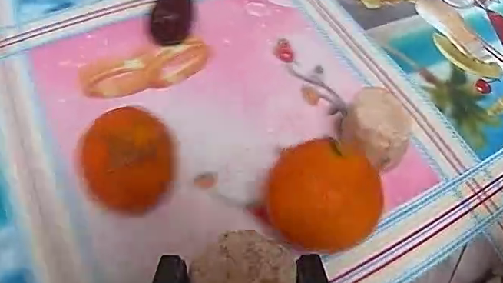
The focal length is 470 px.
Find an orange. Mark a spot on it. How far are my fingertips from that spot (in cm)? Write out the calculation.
Where the fingertips would meet: at (239, 267), depth ≈ 13.1 cm
Orange: at (325, 194), depth ≈ 13.1 cm
Ahead = object depth − fingertip depth = 13.1 − 13.1 = 0.0 cm
Right of the fingertips ≈ 2.4 cm
Down from the fingertips ≈ -2.1 cm
Total distance = √(ahead² + right² + down²) = √(0.0² + 2.4² + (-2.1)²) = 3.2 cm
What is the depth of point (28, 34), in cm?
19.4
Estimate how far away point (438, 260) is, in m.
0.15
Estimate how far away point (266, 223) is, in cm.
15.1
